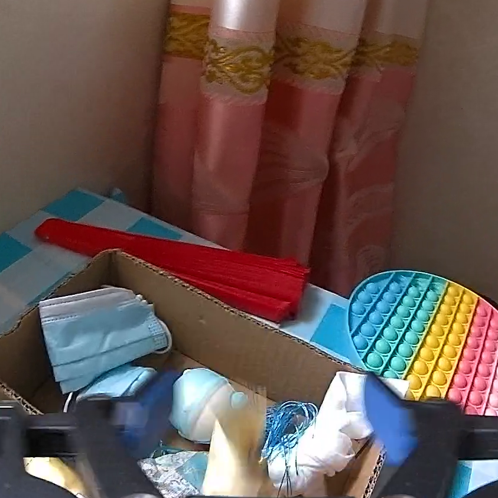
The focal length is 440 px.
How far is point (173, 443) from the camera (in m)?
0.26
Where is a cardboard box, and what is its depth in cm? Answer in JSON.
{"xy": [214, 336], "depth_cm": 30.4}
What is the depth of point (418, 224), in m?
1.04
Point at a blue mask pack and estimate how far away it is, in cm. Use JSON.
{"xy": [96, 331], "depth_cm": 26.4}
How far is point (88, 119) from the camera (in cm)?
46.6
